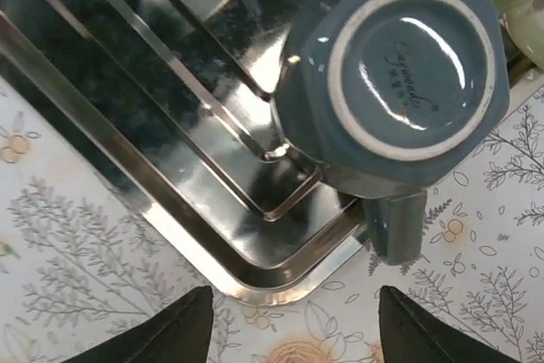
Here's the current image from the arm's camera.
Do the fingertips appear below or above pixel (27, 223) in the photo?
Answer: Below.
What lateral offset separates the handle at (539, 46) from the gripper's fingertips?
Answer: 11.9 cm to the right.
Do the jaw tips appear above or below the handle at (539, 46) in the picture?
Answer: Below.
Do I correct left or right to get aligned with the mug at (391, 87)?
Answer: Right.
